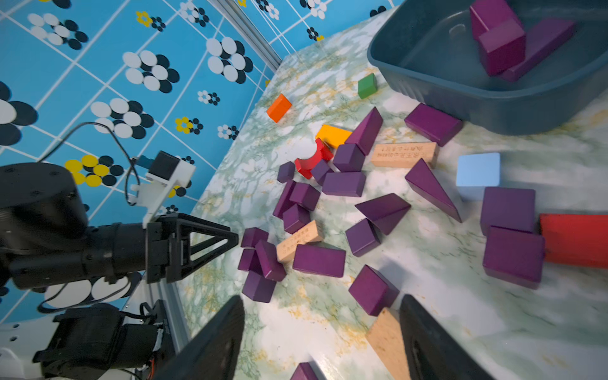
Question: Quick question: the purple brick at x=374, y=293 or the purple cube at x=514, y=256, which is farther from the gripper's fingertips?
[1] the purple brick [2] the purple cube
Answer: [2]

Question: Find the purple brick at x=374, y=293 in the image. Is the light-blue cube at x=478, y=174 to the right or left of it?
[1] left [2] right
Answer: [2]

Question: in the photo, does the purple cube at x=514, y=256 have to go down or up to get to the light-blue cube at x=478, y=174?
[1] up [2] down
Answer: [1]

